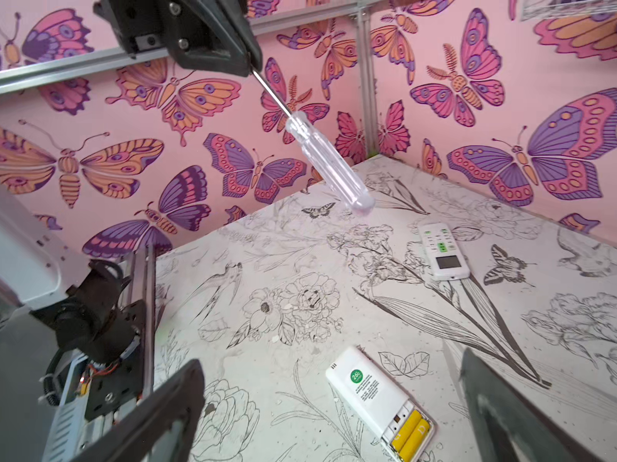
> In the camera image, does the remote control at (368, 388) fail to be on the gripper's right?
No.
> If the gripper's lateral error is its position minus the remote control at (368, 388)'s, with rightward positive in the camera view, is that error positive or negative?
Negative.
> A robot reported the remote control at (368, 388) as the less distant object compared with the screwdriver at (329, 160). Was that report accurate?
No.
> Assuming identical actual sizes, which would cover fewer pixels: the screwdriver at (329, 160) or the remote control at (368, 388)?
The remote control.
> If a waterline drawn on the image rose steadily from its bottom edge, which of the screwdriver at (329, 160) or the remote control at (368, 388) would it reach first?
The remote control.
